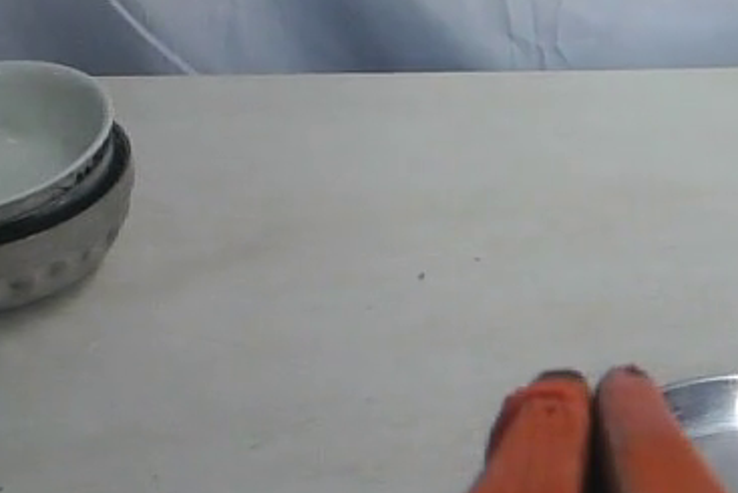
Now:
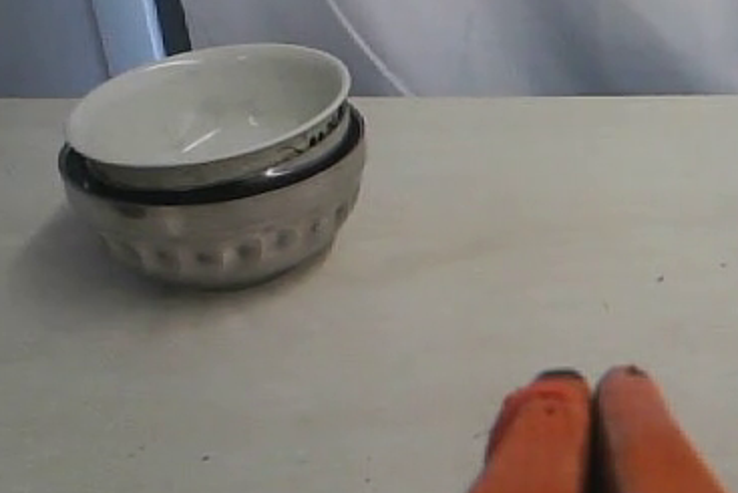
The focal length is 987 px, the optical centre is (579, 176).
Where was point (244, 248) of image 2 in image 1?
[17, 283]
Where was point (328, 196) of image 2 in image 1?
[99, 225]
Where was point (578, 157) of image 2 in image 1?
[346, 143]
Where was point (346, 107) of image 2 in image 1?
[112, 136]
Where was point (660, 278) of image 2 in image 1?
[420, 274]
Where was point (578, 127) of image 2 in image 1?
[346, 108]
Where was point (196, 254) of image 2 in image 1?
out of view
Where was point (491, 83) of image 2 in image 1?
[260, 49]
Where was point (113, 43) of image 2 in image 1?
out of view
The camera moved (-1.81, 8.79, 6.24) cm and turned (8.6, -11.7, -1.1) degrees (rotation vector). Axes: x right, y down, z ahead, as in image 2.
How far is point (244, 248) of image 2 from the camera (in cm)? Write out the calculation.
Same point in image 1: (17, 283)
Lens distortion: small
With the camera's turn undone = (17, 283) rotated by (-8.6, 11.7, 1.1) degrees = (246, 412)
Parallax in y = 412 − 248 = 164 px
Pixels from centre = 412 − 176 = 236 px
Depth = (focal length × move down − pixels from centre × move ahead) ÷ parallax = (987 × 8.79 − 236 × 6.24) ÷ 164 = (8675.73 − 1472.64) ÷ 164 = 7203.09 ÷ 164 = 43.9 cm
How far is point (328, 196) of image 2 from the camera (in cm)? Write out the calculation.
Same point in image 1: (99, 225)
Lens distortion: small
With the camera's turn undone = (99, 225) rotated by (-8.6, 11.7, 1.1) degrees = (321, 360)
Parallax in y = 360 − 196 = 164 px
Pixels from centre = 360 − 176 = 184 px
Depth = (focal length × move down − pixels from centre × move ahead) ÷ parallax = (987 × 8.79 − 184 × 6.24) ÷ 164 = (8675.73 − 1148.16) ÷ 164 = 7527.57 ÷ 164 = 45.9 cm
